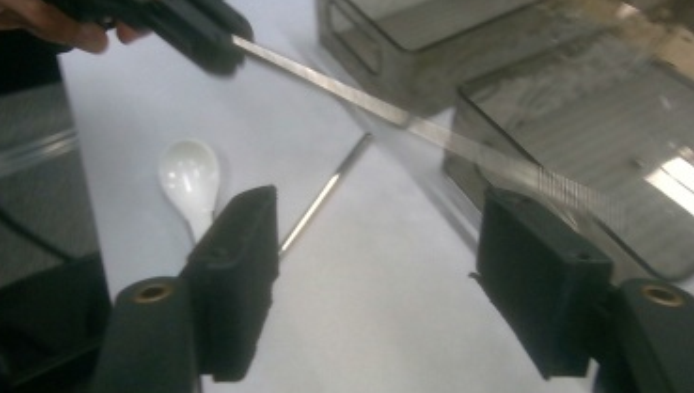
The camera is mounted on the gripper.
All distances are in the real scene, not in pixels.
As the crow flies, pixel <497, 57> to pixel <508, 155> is 13.9 cm.
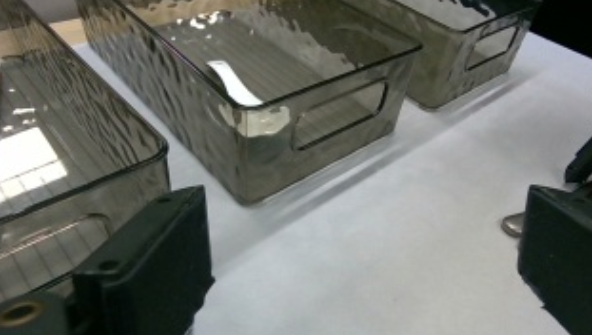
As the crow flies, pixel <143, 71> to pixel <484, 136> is 27.5 cm.
